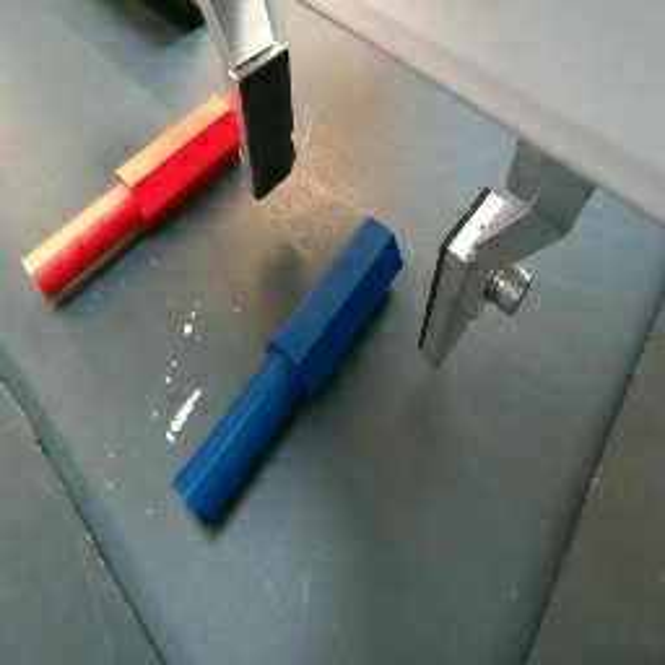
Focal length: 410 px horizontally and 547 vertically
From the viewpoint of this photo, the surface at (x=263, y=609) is 4.7in away.
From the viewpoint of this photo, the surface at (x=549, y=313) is 6.3in away.
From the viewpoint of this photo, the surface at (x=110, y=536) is 5.0in away.
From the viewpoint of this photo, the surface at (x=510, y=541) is 4.9in away.
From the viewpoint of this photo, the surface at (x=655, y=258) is 6.7in away.
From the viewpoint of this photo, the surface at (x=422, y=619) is 4.6in away.
